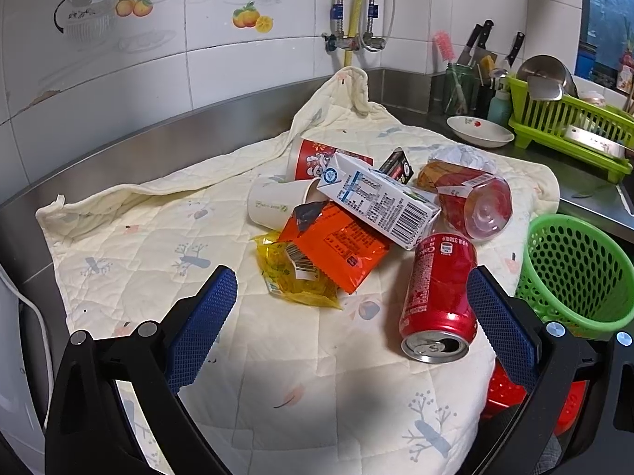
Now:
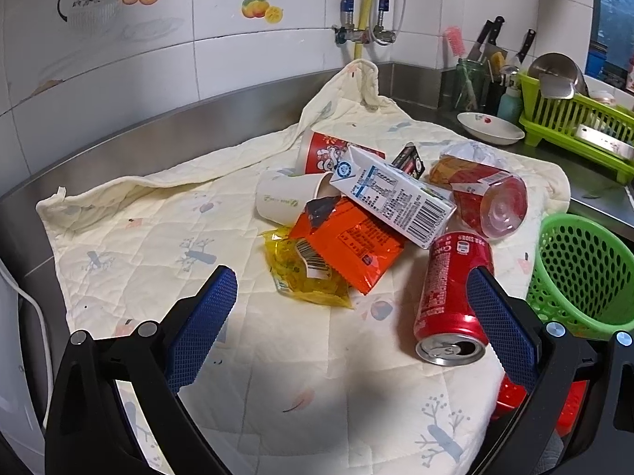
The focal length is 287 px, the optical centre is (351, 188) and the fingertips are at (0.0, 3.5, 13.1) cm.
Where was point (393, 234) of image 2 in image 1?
[378, 236]
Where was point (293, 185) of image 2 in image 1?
[283, 191]
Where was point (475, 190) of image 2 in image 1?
[459, 192]
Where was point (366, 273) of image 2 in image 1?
[351, 274]
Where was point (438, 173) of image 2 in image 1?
[425, 177]
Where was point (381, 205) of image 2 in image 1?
[366, 208]
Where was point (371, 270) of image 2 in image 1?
[356, 271]
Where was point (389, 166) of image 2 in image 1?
[373, 171]
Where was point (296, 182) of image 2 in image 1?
[286, 188]
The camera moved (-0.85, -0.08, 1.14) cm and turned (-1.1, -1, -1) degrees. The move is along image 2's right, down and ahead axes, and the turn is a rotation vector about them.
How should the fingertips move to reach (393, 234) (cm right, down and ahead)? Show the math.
Match in image 1: (378, 236)
Lens distortion: too large to triangulate
Estimated depth ≈ 25.1 cm
Right of the camera = (x − centre x) × depth / focal length = (393 − 351) × 25.1 / 287 = 3.7 cm
Down from the camera = (y − centre y) × depth / focal length = (234 − 188) × 25.1 / 287 = 4.0 cm
Offset = (right, down, depth) − fingertips = (3.7, 4.0, 25.1) − (0.0, 3.5, 13.1) = (3.7, 0.5, 12.0) cm
Would closing now pinch that exact spot? no
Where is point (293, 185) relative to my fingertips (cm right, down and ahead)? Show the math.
Match in image 1: (283, 191)
Lens distortion: small
With the camera's turn undone = (283, 191) rotated by (1.1, 1, 1) degrees = (288, 184)
Shift in x = 288 − 293 = -5 px, too small to triangulate
Estimated depth ≈ 30.9 cm
Right of the camera ≈ -6.4 cm
Down from the camera ≈ -0.3 cm
Offset = (right, down, depth) − fingertips = (-6.4, -0.3, 30.9) − (0.0, 3.5, 13.1) = (-6.4, -3.8, 17.8) cm
Would closing now pinch that exact spot? no
